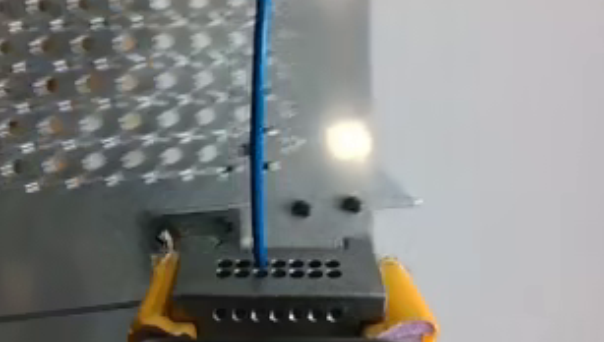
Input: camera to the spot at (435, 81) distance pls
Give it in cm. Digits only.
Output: 35.8
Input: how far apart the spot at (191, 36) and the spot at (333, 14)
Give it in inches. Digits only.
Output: 3.0
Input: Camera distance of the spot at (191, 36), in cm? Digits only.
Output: 31.1
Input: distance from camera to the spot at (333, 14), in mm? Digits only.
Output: 326
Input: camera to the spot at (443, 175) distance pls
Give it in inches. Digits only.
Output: 14.4
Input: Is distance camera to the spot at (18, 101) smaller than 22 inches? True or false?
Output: true
